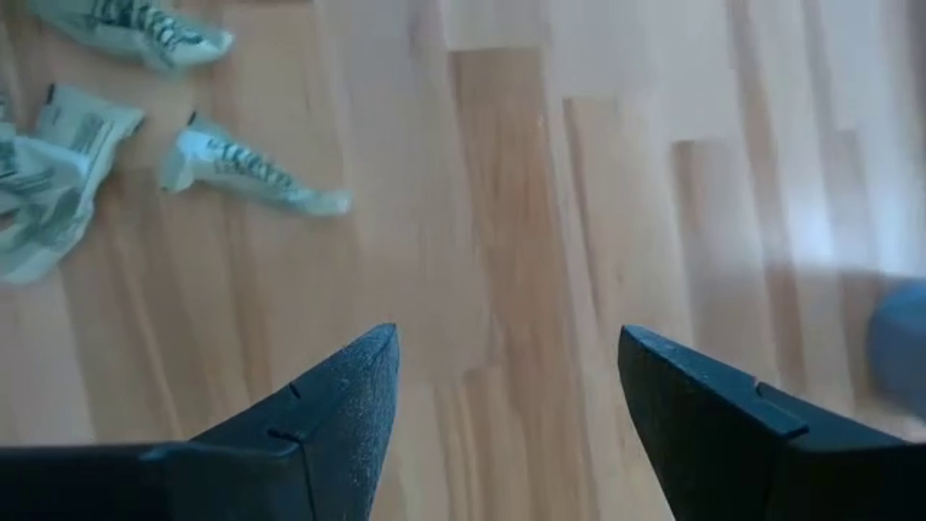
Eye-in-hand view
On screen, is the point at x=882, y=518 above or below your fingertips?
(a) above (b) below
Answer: b
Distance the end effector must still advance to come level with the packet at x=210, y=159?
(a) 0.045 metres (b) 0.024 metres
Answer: a
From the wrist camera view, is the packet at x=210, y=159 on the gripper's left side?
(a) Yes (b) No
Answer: a
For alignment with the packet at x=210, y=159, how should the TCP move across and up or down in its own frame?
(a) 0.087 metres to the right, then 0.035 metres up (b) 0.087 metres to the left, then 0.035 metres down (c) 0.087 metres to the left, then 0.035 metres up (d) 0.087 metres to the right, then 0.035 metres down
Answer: c
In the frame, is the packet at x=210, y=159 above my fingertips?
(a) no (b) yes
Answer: b
